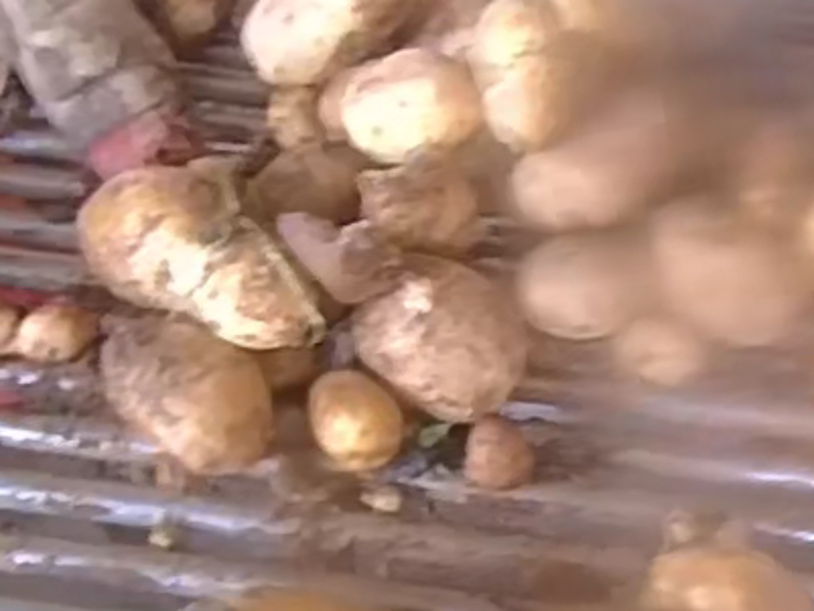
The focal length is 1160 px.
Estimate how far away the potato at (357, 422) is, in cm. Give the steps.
Opposite edges: (357, 370), (357, 475)
Actual span ≈ 4.8 cm
Apparent span = 475 - 370 = 105 px
Depth = focal length · actual span / apparent span = 1160 · 4.8 / 105 = 53.0 cm
